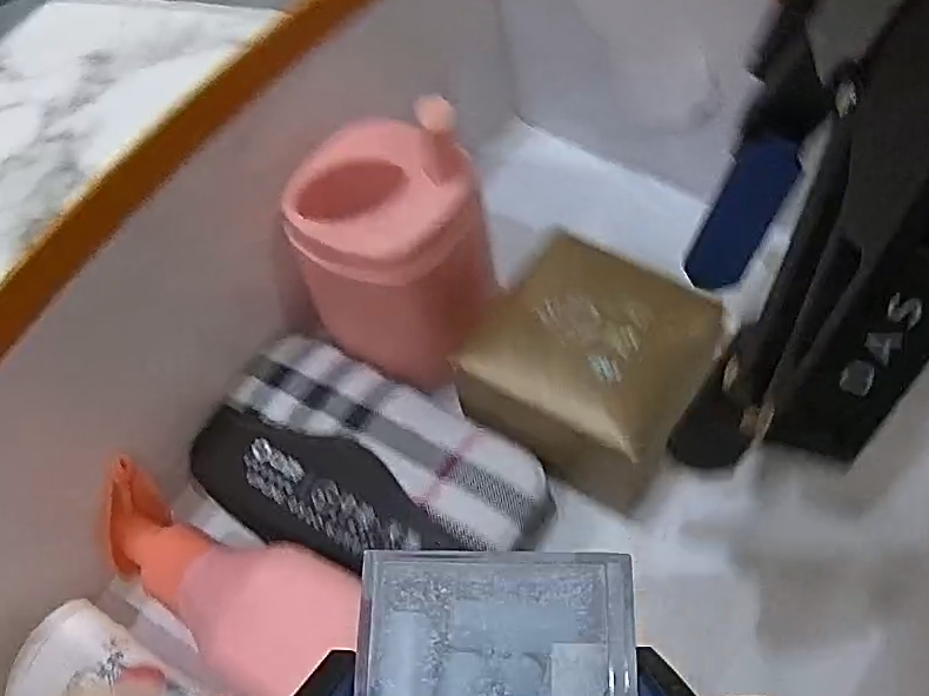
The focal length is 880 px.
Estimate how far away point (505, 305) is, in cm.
23.3
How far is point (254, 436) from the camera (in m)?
0.25
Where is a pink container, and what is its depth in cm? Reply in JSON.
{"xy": [381, 215], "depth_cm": 21.9}
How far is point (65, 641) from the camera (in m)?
0.22
